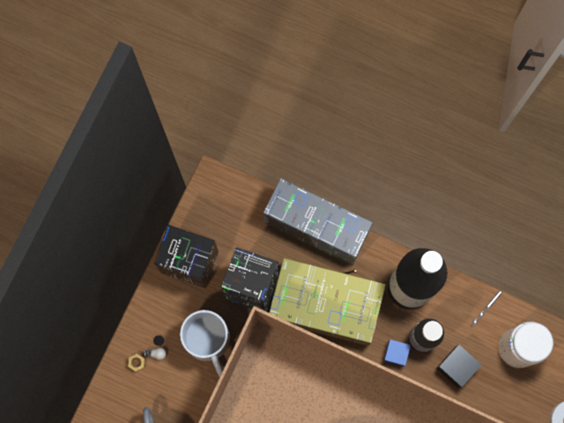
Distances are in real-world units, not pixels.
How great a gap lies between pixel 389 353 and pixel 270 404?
0.212 m

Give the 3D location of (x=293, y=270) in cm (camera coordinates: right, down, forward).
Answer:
(1.8, 9.7, 195.6)

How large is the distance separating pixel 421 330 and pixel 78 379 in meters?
0.777

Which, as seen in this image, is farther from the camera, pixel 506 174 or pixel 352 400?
pixel 506 174

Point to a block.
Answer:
[458, 366]

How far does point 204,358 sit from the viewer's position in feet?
6.311

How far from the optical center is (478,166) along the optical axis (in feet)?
9.585

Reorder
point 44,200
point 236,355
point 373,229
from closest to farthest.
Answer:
point 44,200, point 236,355, point 373,229

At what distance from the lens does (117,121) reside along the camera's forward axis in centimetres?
173.7

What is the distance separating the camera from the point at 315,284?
1.952m

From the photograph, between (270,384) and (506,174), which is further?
(506,174)

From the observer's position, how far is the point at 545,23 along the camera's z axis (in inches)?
98.06

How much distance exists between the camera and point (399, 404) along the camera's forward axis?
6.481 ft

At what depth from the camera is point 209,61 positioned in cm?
297.3

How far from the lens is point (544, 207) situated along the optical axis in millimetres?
2902

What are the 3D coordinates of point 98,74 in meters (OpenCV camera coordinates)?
(-0.457, -0.341, 2.967)

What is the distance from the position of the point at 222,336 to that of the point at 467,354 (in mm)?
406

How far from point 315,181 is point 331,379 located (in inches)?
39.23
